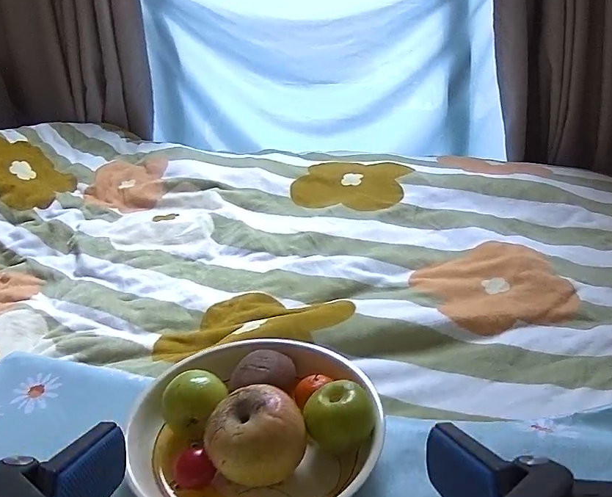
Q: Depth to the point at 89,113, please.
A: Maybe 65.7 in.
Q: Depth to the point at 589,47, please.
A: Maybe 48.6 in.
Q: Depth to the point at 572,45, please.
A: Maybe 48.9 in.
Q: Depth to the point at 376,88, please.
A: Maybe 62.8 in.
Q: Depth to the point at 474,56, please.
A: Maybe 58.8 in.
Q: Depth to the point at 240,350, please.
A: Maybe 18.5 in.
